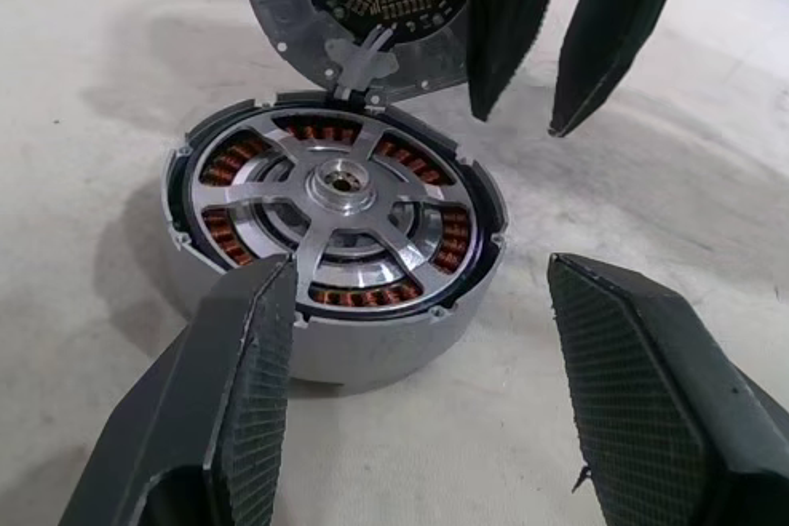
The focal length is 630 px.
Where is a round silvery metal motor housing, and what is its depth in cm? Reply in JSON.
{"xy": [390, 223], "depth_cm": 17.2}
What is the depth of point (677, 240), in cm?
24.9
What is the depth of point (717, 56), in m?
0.41
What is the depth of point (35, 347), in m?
0.15
